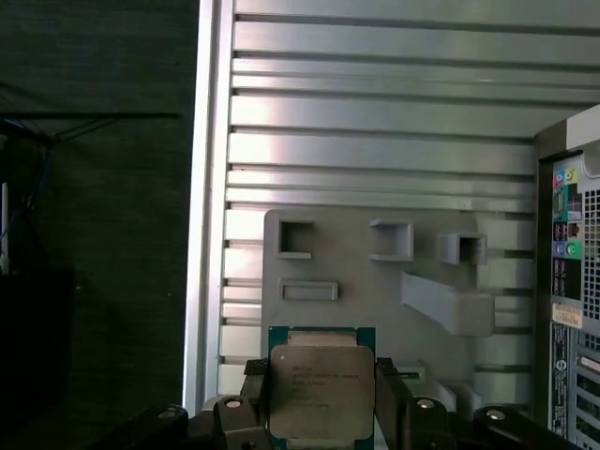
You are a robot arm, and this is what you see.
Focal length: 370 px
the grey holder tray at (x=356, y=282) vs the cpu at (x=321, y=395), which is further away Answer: The grey holder tray
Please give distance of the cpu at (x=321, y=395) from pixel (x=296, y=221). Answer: 20.8 cm
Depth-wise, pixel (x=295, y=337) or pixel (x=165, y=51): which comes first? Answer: Pixel (x=295, y=337)
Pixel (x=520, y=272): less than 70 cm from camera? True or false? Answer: True
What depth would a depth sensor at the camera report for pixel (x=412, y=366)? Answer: 35.8 cm
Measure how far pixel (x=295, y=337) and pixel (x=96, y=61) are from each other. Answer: 143.0 cm
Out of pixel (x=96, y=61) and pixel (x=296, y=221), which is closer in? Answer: Pixel (x=296, y=221)
